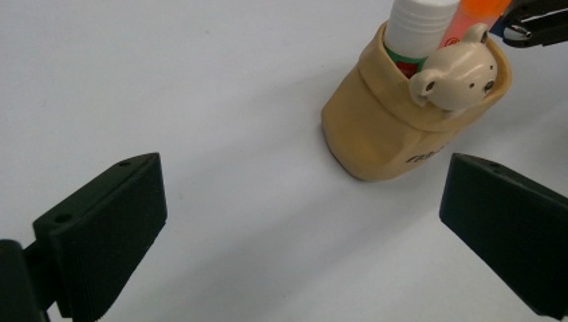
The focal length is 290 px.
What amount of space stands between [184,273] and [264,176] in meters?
0.07

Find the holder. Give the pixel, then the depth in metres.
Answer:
(395, 121), 0.146 metres

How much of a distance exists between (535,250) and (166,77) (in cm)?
21.1

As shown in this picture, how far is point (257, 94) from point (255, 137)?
1.44 inches

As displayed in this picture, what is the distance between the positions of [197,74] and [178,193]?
91 millimetres

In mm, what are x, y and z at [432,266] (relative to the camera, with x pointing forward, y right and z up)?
(177, 91, -64)

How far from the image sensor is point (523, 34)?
173mm

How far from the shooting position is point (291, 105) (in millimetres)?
213

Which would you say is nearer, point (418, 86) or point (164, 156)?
point (418, 86)

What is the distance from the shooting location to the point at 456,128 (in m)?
0.15

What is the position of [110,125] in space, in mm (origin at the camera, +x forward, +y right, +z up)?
(179, -107, 22)

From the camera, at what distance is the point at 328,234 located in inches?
6.83

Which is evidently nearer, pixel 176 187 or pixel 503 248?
pixel 503 248

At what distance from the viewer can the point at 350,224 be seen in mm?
179

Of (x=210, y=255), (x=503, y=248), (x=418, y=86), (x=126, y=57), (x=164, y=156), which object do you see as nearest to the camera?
(x=503, y=248)

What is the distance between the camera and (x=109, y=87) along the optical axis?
0.624 feet

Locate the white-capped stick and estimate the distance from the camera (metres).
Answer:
(418, 26), 0.123 metres

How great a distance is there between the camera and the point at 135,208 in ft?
0.24

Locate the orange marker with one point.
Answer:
(478, 11)

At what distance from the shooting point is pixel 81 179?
161mm
